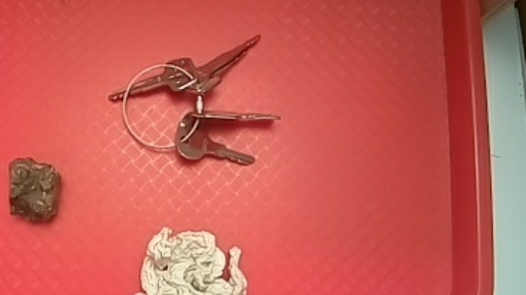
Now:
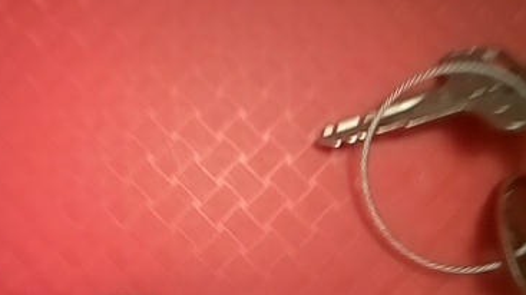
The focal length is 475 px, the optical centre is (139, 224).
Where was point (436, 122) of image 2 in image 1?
[157, 88]
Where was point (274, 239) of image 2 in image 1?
[89, 135]
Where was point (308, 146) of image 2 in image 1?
[106, 99]
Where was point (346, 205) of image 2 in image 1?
[119, 122]
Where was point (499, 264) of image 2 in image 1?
[182, 147]
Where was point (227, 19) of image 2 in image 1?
[76, 46]
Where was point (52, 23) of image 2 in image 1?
[5, 47]
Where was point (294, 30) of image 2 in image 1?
[104, 51]
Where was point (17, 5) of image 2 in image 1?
out of view
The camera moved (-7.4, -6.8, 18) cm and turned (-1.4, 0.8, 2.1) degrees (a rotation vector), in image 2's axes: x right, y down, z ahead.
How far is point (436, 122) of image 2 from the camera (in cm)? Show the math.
In image 1: (157, 88)
Lens distortion: too large to triangulate
Estimated depth: about 12.5 cm
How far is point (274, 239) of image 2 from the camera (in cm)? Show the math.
In image 1: (89, 135)
Lens distortion: small
Corrected for the turn = (89, 135) rotated by (1.4, -0.8, -2.1) degrees = (79, 125)
Disparity in x = 79 - 274 = -195 px
Pixels from centre = 79 - 139 = -60 px
Depth = (focal length * move right - pixels from centre * move ahead) / disparity = (475 * (-7.4) - (-60) * 18) / (-195) = (-3515 - (-1080)) / (-195) = -2435 / (-195) = 12.5 cm
